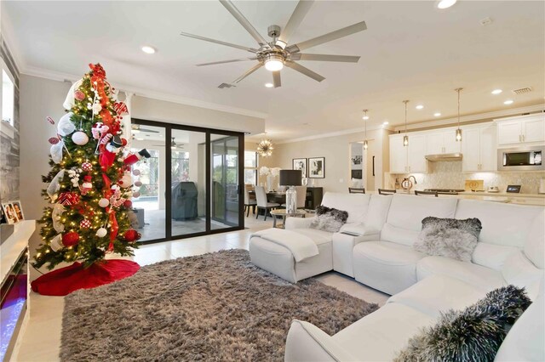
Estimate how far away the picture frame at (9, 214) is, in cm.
258.2
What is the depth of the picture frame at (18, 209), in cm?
279.3
